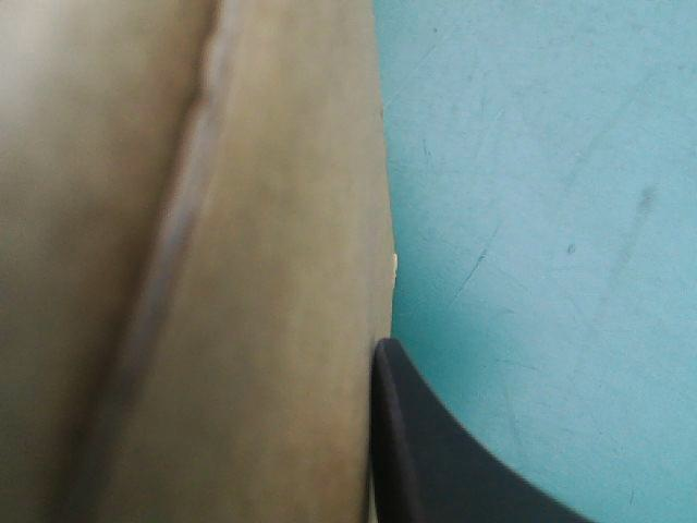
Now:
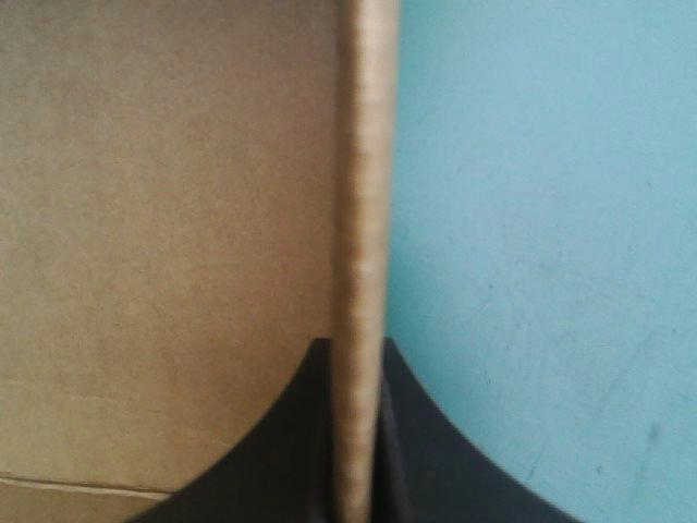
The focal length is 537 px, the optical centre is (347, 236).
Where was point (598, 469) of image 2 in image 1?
[569, 249]
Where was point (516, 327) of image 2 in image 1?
[466, 77]
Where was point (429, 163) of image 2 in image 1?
out of view
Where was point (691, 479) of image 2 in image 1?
[694, 255]
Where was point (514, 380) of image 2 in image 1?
[461, 147]
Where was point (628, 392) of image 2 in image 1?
[614, 149]
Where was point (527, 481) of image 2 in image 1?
[475, 269]
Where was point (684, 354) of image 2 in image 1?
[692, 93]
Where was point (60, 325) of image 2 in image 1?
out of view
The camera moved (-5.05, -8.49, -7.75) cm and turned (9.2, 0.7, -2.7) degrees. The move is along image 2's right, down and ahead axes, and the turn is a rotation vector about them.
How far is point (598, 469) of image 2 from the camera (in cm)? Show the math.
In image 1: (569, 249)
Lens distortion: small
Corrected for the turn = (569, 249) rotated by (-9.2, -0.7, 2.7) degrees = (562, 347)
Disparity in y = 347 - 469 = -122 px
Pixels from centre = 347 - 236 = 111 px
Depth = (focal length × move down - pixels from centre × move ahead) / disparity = (537 × (-8.49) - 111 × (-7.75)) / (-122) = (-4559.13 - (-860.25)) / (-122) = -3698.88 / (-122) = 30.3 cm
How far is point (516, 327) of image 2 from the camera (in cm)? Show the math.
In image 1: (466, 77)
Lens distortion: small
Corrected for the turn = (466, 77) rotated by (-9.2, -0.7, 2.7) degrees = (460, 173)
Disparity in y = 173 - 327 = -154 px
Pixels from centre = 173 - 236 = -63 px
Depth = (focal length × move down - pixels from centre × move ahead) / disparity = (537 × (-8.49) - (-63) × (-7.75)) / (-154) = (-4559.13 - 488.25) / (-154) = -5047.38 / (-154) = 32.8 cm
